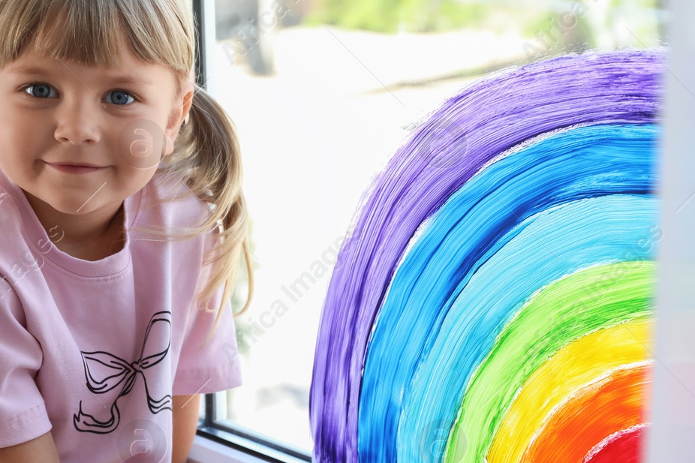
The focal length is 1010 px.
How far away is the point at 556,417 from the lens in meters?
0.79

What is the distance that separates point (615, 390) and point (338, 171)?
0.30m

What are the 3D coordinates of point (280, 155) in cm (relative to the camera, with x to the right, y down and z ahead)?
(-6, -7, 96)

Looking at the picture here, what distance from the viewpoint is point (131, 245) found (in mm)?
878

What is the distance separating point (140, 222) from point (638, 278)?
0.42m

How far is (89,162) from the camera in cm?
74

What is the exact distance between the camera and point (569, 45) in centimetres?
74

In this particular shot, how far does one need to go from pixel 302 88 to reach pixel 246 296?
0.23 meters

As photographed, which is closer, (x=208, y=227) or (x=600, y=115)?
(x=600, y=115)

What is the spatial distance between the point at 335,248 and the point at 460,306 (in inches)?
5.4

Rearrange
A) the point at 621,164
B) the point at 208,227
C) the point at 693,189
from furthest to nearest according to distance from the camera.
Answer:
the point at 208,227 → the point at 621,164 → the point at 693,189

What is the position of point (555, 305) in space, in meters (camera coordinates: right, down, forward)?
(0.16, 0.06, 0.78)

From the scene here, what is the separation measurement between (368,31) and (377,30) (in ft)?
0.03

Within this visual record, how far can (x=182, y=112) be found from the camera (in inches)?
32.5

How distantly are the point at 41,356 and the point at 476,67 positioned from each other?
16.0 inches

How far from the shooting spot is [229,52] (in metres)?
0.99

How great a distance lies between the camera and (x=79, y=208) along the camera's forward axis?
76 cm

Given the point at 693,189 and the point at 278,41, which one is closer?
the point at 693,189

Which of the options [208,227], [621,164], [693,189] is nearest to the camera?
[693,189]

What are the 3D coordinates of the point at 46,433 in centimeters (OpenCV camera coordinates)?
(-23, 15, 75)

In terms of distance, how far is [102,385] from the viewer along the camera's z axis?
2.71 ft

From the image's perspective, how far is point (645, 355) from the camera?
2.44ft

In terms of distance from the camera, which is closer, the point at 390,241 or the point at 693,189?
the point at 693,189
